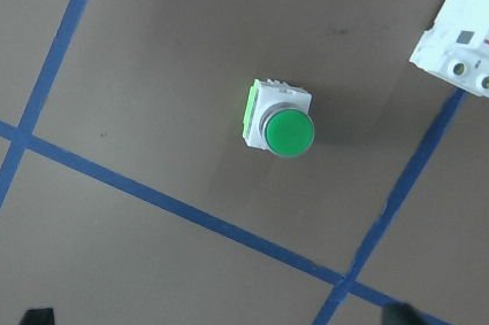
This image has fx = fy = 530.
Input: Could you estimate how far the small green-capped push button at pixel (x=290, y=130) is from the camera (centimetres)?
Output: 28.4 centimetres.
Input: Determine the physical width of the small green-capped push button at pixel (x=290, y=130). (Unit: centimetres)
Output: 2.6 centimetres.
